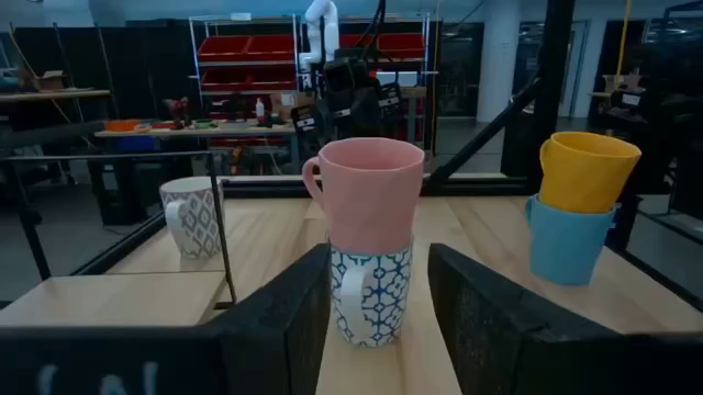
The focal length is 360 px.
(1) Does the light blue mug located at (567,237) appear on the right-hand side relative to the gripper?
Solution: Yes
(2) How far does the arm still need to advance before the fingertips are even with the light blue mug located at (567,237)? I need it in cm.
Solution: Still 28.0 cm.
